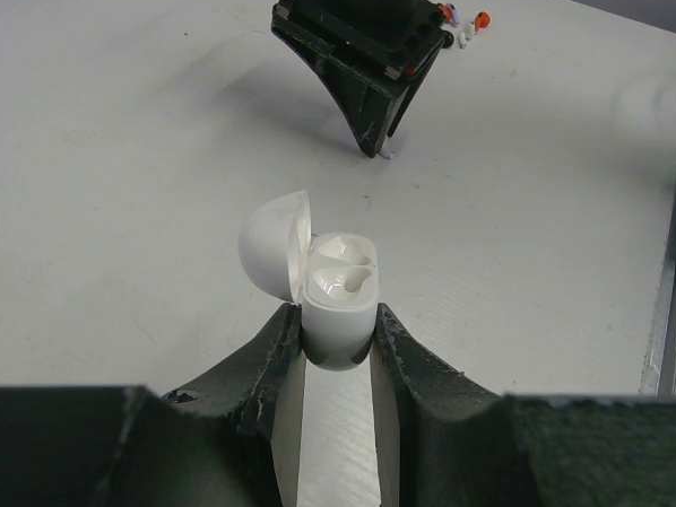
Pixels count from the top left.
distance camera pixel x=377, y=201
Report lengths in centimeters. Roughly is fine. 33cm from the camera.
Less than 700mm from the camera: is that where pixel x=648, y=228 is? Yes
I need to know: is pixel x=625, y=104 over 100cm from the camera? No
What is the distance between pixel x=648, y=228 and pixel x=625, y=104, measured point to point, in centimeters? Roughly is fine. That's roughly 16cm.
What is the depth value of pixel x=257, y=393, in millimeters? Roughly 76mm.
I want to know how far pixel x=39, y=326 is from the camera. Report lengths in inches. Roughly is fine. Around 10in.
